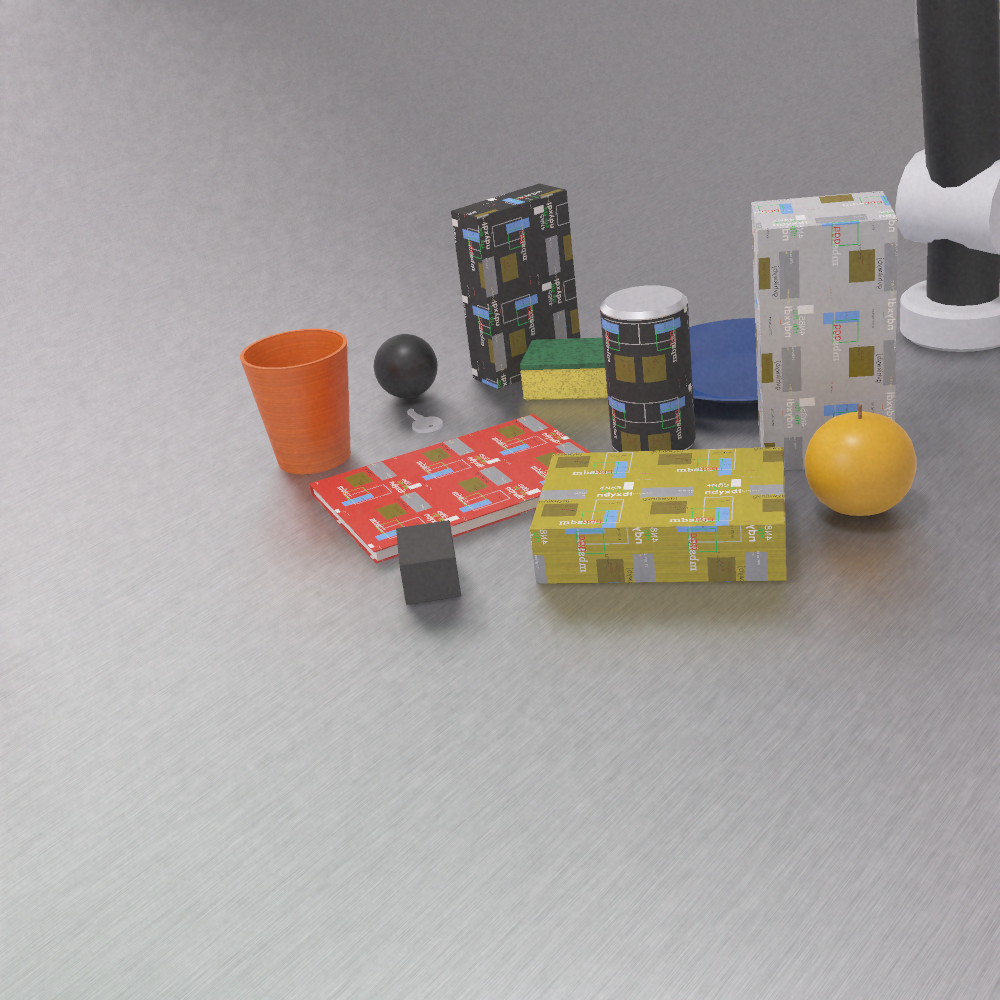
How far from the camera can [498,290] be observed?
1220 millimetres

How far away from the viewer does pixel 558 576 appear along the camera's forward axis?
940 millimetres

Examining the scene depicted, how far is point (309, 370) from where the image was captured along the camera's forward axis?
109.2cm

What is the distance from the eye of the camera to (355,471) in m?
1.113

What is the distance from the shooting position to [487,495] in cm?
104.9

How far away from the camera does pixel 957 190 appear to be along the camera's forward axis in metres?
1.162

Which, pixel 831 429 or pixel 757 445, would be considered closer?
pixel 831 429

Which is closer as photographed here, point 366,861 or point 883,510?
point 366,861

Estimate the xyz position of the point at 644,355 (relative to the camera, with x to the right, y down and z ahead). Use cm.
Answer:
(10.7, -10.7, 104.8)

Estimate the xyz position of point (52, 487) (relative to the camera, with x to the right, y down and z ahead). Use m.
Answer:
(-0.373, -0.010, 1.177)

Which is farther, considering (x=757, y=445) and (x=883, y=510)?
(x=757, y=445)

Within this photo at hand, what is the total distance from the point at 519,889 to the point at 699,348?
680 mm

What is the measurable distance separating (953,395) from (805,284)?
0.736ft

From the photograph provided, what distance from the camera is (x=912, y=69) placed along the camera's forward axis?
221.9 cm

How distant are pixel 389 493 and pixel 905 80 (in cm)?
144.1

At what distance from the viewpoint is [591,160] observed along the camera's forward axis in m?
1.941

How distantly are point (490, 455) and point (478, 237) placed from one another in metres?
0.204
